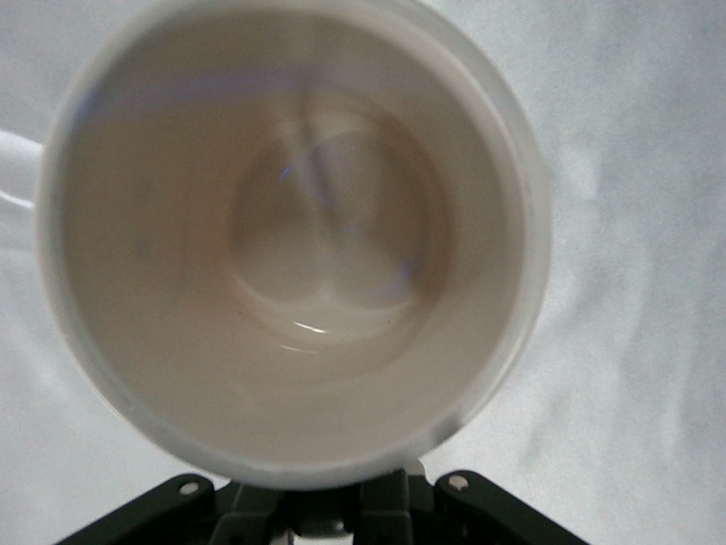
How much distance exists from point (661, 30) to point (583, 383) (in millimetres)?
165

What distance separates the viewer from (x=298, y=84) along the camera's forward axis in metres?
0.13

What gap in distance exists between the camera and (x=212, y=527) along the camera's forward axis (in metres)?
0.10

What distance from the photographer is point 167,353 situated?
0.10 meters

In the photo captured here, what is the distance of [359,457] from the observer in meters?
0.09

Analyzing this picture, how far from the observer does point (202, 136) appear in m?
0.12

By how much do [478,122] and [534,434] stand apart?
14.9 cm

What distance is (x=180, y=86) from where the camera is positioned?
10.1 cm

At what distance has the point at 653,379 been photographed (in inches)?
8.35

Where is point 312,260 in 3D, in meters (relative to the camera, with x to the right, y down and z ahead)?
(-0.020, -0.005, 0.165)

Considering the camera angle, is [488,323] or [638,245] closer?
[488,323]

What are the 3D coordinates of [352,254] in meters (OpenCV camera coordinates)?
(-0.005, -0.007, 0.165)

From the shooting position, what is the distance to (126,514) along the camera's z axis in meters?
0.10

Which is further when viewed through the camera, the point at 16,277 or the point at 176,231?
the point at 16,277

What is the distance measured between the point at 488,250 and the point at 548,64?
0.321 ft

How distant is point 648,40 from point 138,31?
0.717ft

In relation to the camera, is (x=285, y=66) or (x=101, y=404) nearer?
(x=285, y=66)
